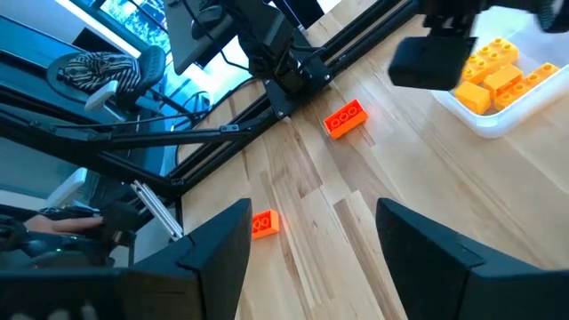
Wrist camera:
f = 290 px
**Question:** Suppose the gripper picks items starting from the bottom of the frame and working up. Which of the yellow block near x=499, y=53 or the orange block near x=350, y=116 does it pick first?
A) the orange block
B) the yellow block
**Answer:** A) the orange block

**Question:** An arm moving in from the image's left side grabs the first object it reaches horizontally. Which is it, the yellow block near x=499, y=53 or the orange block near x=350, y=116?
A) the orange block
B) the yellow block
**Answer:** A) the orange block

